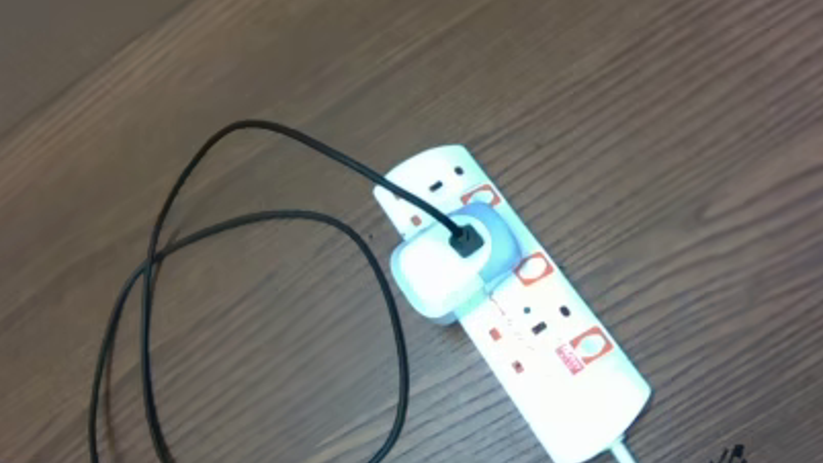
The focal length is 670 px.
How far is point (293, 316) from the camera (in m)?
0.449
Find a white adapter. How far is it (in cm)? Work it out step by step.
Position in the image: (502, 289)
Edge pixels: (499, 381), (590, 311)
Apparent size = √((590 − 499)² + (381 − 311)²) = 115 px
Real size ≈ 6.4 cm
Depth = focal length × real size / apparent size = 670 × 6.4 / 115 = 37.3 cm
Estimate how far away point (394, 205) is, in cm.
42.0
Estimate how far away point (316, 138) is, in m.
0.481
